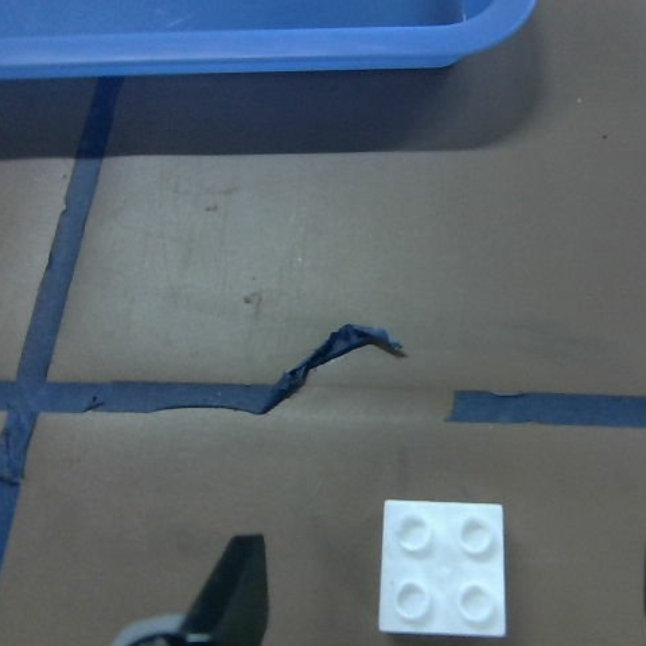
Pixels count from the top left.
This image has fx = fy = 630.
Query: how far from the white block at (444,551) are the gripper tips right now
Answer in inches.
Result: 0.2
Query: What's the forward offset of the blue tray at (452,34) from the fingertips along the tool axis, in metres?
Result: 0.069
